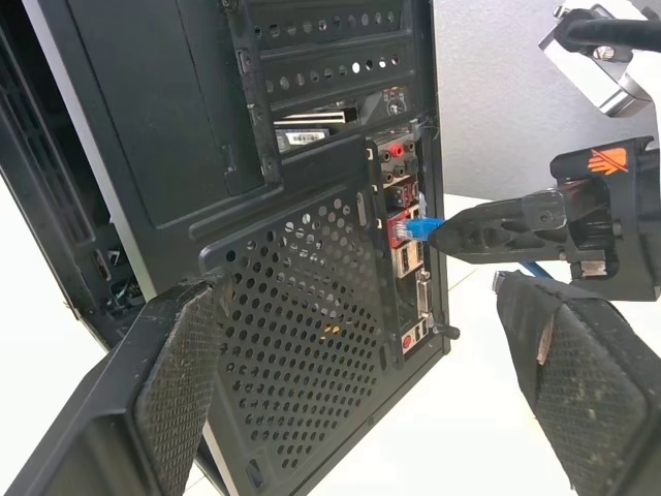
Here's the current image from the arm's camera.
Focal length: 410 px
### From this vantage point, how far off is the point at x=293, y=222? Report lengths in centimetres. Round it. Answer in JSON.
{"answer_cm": 19}

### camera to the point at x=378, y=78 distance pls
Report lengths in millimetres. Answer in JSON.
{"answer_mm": 212}

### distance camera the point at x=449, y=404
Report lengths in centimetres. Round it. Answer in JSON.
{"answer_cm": 28}

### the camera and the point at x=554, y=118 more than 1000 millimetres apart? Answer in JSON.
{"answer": false}

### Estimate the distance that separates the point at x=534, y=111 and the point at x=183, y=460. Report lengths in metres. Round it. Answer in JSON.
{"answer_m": 0.69}

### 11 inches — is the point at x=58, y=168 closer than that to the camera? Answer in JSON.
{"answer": false}

